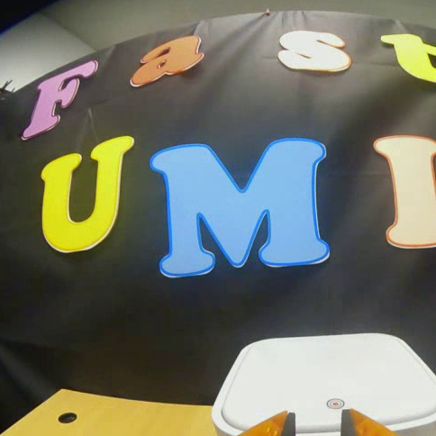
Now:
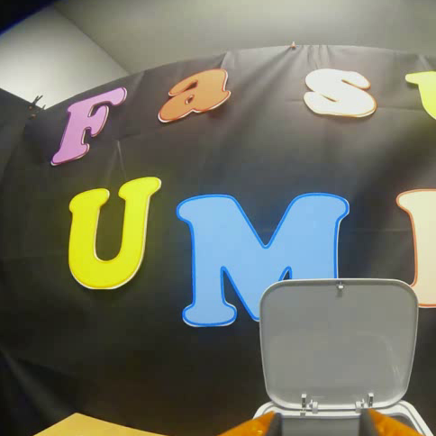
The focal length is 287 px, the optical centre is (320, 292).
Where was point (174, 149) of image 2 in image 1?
[146, 109]
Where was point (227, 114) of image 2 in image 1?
[200, 74]
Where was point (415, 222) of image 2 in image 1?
[393, 165]
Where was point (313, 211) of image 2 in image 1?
[289, 155]
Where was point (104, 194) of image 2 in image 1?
[76, 158]
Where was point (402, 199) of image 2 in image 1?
[379, 144]
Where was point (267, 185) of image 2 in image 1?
[241, 134]
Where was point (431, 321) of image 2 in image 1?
[414, 264]
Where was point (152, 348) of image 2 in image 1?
[131, 307]
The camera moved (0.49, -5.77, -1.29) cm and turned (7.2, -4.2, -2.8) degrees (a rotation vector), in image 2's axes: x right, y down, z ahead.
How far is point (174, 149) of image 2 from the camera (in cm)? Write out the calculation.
In image 1: (146, 109)
Lens distortion: too large to triangulate
Estimated depth ≈ 53.6 cm
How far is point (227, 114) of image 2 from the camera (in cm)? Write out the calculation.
In image 1: (200, 74)
Lens distortion: too large to triangulate
Estimated depth ≈ 54.9 cm
